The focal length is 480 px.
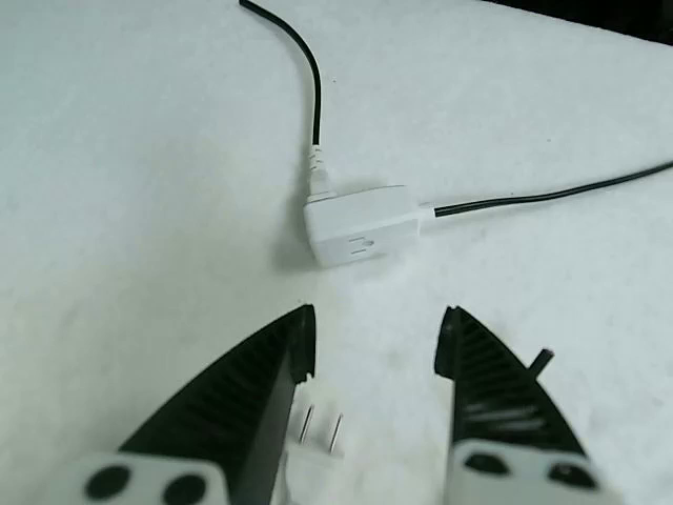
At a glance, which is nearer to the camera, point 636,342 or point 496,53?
point 636,342

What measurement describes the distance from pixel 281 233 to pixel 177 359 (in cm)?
7.9

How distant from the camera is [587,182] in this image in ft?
0.784

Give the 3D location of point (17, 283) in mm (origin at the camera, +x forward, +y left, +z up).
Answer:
(243, 158, -19)

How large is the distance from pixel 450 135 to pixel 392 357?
0.120m

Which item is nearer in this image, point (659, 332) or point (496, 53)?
point (659, 332)

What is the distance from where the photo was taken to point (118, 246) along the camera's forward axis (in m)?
0.249

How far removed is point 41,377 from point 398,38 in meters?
0.256

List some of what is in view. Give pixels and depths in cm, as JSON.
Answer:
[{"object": "bench", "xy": [127, 158], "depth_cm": 26.6}, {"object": "white socket block", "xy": [360, 231], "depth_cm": 21.6}, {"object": "two-prong plug", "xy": [313, 473], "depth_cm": 20.0}]

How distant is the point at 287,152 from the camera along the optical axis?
0.260 m

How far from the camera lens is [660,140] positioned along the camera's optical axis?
24.3 centimetres

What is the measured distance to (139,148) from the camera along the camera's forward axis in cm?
26.7

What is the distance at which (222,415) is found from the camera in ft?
0.294

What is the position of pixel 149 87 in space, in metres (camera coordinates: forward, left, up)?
(0.282, 0.106, 0.093)

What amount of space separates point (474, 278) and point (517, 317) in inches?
1.00

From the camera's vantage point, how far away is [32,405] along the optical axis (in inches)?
8.62

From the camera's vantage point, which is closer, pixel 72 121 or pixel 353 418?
pixel 353 418

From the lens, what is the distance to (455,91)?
10.31 inches
